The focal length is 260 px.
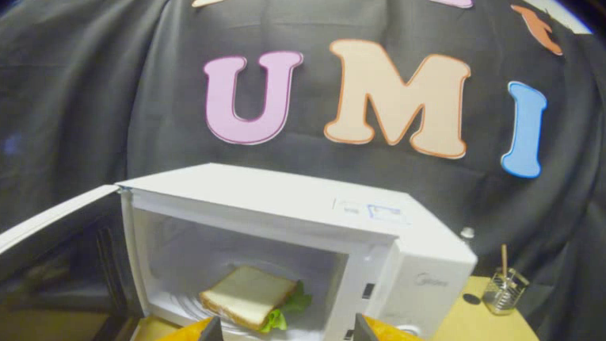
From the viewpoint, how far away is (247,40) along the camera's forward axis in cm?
65.9

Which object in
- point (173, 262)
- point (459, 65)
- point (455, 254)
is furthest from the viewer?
point (459, 65)

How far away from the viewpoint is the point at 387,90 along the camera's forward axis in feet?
1.95

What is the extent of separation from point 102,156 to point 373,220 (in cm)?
86.1

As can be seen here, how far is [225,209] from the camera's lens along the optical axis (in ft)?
0.83

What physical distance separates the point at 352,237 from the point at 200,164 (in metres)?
0.59

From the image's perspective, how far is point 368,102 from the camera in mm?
609

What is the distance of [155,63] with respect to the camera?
2.174 ft

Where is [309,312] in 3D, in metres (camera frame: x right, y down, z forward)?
(0.013, 0.248, 0.337)

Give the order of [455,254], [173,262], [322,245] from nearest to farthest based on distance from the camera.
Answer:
[455,254] < [322,245] < [173,262]

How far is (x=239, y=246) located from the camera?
0.50 meters

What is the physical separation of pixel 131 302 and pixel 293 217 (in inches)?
11.55

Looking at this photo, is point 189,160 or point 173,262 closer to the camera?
point 173,262

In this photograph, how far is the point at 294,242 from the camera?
244 mm

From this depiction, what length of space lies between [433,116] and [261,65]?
0.48m

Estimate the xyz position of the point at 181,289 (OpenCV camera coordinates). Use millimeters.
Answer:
(-199, 213, 334)

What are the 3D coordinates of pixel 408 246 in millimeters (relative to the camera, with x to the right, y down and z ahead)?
(94, 71, 199)

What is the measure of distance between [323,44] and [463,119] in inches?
16.71

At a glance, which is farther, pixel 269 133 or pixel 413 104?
pixel 269 133

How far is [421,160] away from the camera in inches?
23.34

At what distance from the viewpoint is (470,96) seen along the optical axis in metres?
0.54

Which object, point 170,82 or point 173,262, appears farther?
point 170,82

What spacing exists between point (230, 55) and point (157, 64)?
0.25m
